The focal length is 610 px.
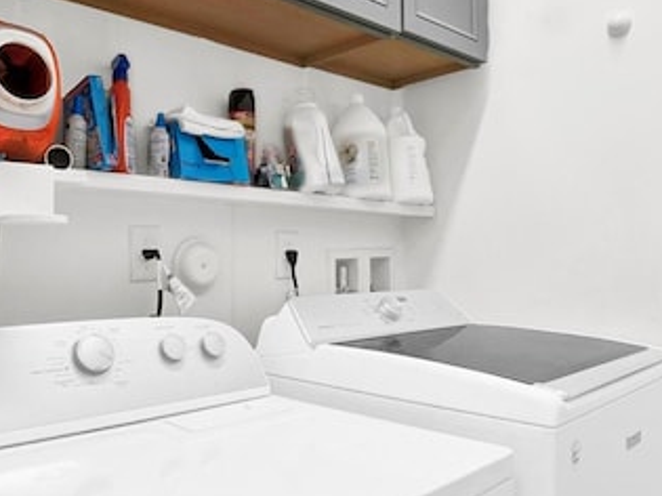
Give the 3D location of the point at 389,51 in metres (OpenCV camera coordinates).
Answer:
(0.18, -0.63, 2.00)

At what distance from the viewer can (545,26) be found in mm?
2013

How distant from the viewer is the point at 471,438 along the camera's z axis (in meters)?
1.18

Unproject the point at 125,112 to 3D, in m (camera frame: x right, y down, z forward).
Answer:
(-0.50, -0.32, 1.43)

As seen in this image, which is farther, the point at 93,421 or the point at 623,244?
the point at 623,244

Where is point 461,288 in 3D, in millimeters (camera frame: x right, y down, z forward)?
(448, 147, 2184)

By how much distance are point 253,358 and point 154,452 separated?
45 centimetres

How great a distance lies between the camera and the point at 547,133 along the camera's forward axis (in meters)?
2.01

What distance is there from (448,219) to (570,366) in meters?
0.96

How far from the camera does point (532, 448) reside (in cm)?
110

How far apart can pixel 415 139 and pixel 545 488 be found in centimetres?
129

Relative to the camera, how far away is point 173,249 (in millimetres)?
1695

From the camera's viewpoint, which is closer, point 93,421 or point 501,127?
point 93,421

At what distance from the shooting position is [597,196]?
75.2 inches

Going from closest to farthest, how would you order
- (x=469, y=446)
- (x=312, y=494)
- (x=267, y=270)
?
(x=312, y=494), (x=469, y=446), (x=267, y=270)

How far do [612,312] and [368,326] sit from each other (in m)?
0.74

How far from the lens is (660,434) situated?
1.59 meters

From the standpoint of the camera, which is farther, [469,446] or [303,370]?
[303,370]

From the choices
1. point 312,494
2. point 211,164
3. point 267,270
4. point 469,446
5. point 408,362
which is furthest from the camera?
point 267,270

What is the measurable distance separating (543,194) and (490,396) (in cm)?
103

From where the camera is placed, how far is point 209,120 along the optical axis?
1.58 metres

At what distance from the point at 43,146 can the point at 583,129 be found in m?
1.54

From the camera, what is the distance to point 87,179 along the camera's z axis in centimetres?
126
